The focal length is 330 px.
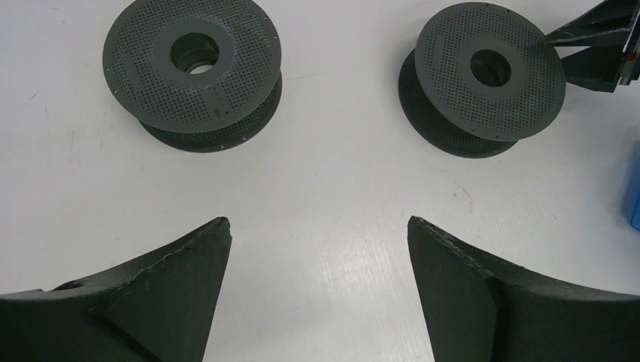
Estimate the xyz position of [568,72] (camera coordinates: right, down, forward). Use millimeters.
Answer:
(323, -149, 427)

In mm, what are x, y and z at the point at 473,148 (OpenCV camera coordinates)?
(199, -48, 436)

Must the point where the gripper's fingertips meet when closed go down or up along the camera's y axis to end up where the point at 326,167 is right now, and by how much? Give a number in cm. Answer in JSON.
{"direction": "up", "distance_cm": 4.1}

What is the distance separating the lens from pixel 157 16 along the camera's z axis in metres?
0.379

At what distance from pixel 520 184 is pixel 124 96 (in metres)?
0.504

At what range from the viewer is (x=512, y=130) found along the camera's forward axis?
1.279 ft

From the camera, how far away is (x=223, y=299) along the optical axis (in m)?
0.371

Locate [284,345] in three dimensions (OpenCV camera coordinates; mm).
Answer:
(-46, 180, 365)

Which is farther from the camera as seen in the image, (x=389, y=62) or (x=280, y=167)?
(x=389, y=62)

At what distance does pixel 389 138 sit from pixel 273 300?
25.3cm

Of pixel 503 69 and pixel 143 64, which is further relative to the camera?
pixel 503 69

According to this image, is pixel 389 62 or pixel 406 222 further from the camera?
pixel 389 62

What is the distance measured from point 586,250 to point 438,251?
450 mm

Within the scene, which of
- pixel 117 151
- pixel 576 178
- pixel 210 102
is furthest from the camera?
pixel 576 178

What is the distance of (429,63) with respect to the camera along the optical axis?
0.401 meters

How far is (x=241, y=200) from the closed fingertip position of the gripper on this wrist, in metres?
0.271

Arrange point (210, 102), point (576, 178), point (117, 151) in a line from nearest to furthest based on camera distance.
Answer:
1. point (210, 102)
2. point (117, 151)
3. point (576, 178)

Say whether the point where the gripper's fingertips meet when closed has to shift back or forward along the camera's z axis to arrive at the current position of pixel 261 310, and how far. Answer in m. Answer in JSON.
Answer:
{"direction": "forward", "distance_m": 0.222}

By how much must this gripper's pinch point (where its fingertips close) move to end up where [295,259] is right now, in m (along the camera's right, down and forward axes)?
(-0.034, 0.070, 0.241)

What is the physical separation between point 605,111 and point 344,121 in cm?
40.6

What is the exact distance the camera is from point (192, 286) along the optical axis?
0.341ft

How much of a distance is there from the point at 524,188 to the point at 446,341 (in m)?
0.417

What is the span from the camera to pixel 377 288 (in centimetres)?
39.1

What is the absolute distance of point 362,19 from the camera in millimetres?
490

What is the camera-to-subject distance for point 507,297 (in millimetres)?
69

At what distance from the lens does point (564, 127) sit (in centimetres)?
47.7

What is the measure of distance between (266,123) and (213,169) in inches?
3.53
